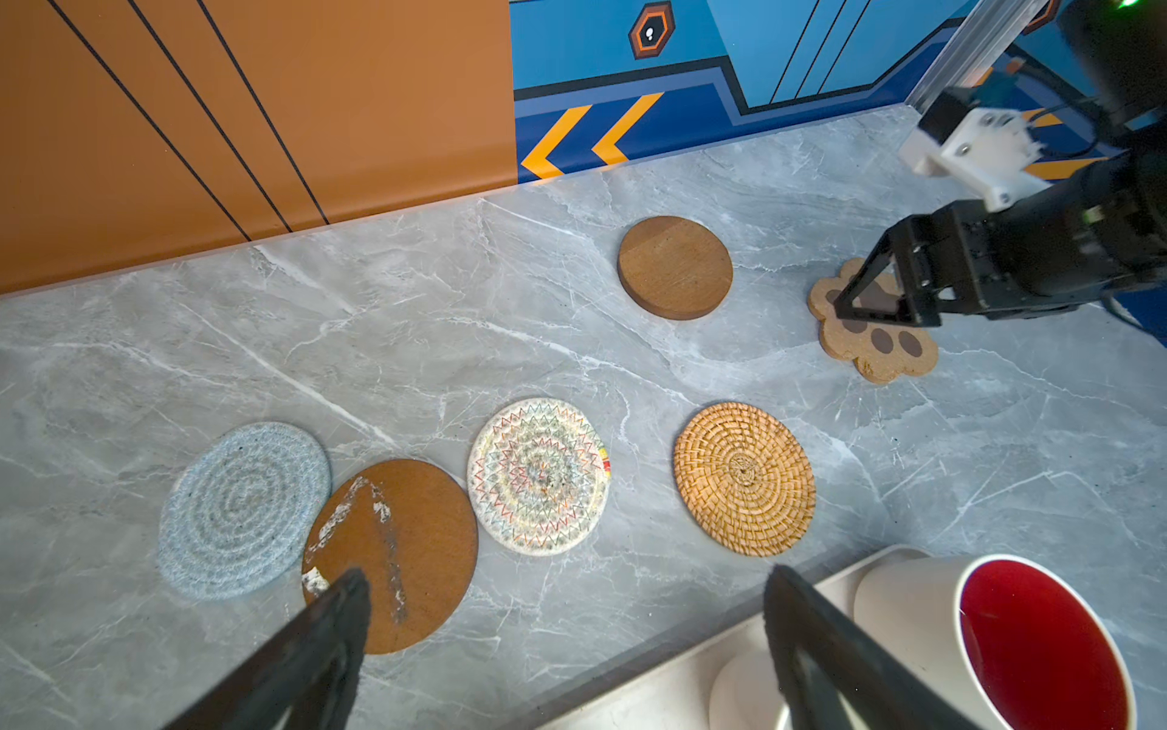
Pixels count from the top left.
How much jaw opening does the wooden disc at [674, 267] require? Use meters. approximately 0.107 meters
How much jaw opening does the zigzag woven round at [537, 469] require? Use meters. approximately 0.101 meters
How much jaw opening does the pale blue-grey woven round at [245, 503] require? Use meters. approximately 0.101 meters
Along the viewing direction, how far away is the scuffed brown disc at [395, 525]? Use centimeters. approximately 27.4 centimeters
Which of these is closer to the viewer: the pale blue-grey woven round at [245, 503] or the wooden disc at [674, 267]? the pale blue-grey woven round
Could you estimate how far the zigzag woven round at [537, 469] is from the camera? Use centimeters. approximately 30.1 centimeters
